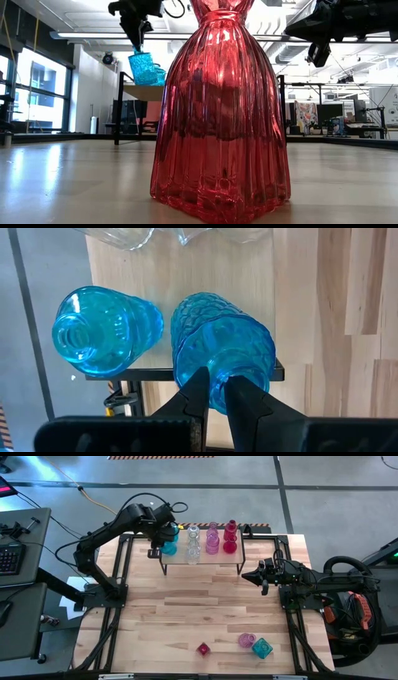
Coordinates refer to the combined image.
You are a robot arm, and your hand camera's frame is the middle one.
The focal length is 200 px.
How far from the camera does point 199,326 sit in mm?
111

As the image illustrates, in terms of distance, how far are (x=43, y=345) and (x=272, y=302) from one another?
1.773 m

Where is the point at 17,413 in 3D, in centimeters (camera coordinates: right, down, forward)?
(-151.2, 59.0, 165.0)

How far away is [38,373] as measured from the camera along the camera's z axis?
60.24 inches

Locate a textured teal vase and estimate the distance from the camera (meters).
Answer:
(217, 334), 0.107 meters

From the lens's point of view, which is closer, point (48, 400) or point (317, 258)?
point (317, 258)

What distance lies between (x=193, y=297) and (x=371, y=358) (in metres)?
0.315

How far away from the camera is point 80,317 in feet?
0.444

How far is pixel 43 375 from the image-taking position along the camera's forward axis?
5.005 ft

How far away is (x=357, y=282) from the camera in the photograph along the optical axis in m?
0.300

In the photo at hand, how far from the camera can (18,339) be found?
4.965 feet

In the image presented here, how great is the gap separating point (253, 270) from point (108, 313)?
13.5cm

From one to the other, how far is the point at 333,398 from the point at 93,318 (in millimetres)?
374

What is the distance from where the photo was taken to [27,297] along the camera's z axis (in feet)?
4.704

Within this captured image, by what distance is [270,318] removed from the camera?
196 millimetres

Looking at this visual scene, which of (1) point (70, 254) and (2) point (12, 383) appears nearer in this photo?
(1) point (70, 254)

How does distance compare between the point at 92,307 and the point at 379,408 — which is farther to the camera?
the point at 379,408

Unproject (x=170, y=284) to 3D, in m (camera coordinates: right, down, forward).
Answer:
(-0.032, -0.060, 0.210)
